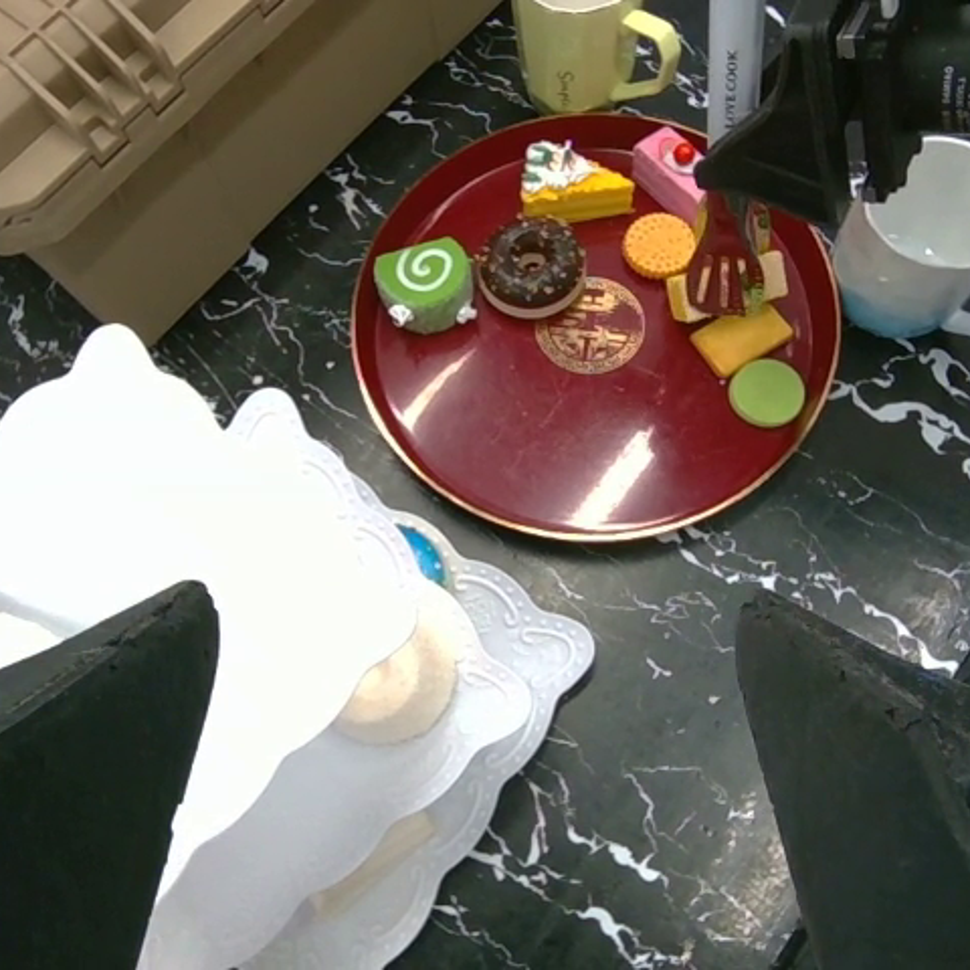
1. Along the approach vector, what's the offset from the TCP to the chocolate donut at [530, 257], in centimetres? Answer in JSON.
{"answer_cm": 39.4}
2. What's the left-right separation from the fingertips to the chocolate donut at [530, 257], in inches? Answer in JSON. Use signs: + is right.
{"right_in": 1.2}
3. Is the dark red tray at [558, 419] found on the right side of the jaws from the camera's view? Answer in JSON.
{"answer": true}
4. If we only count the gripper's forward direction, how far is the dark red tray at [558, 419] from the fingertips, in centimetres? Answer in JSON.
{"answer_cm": 30.2}
